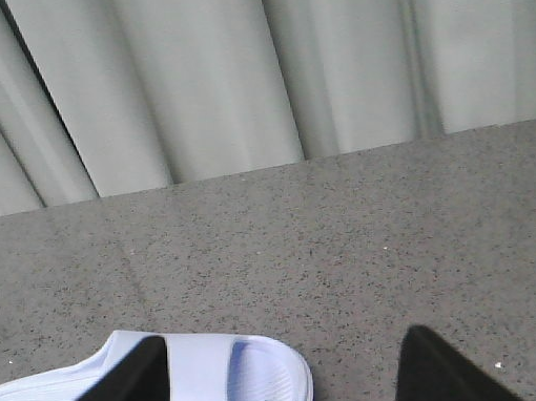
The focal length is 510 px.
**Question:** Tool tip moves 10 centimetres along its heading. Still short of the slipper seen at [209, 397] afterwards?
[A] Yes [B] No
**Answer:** A

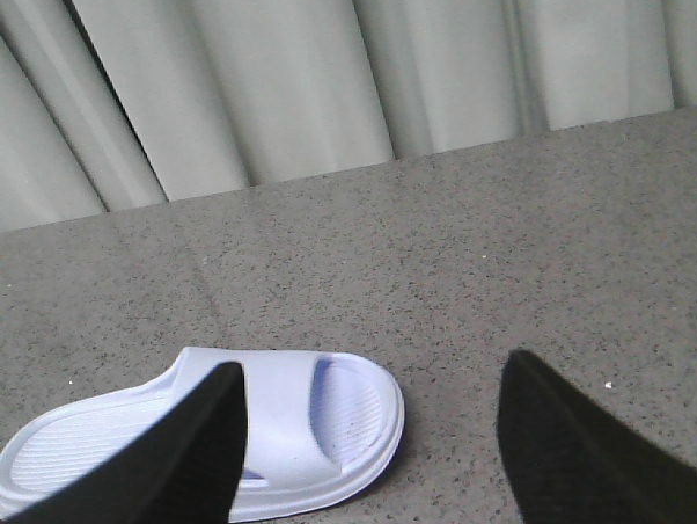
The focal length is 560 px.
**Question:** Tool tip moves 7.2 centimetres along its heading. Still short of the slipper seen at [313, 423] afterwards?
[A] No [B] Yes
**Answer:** B

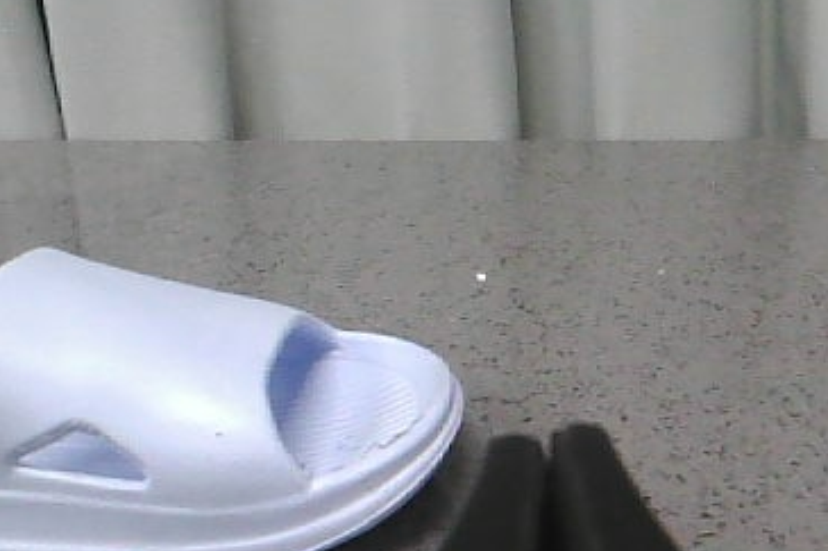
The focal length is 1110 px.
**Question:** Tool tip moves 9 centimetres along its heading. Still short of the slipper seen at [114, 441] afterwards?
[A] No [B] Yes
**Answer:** B

